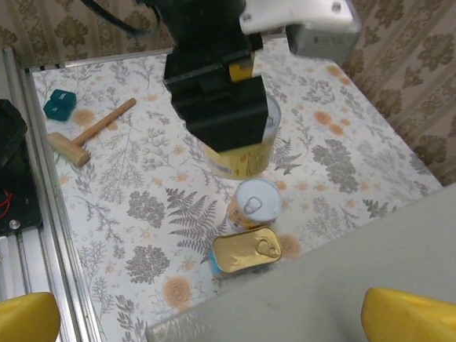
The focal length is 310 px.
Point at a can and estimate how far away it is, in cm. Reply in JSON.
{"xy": [256, 204], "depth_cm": 46.6}
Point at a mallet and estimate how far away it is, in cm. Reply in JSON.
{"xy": [71, 149], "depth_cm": 50.3}
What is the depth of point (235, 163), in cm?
28.5
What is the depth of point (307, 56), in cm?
20.9
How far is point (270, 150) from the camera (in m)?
0.290
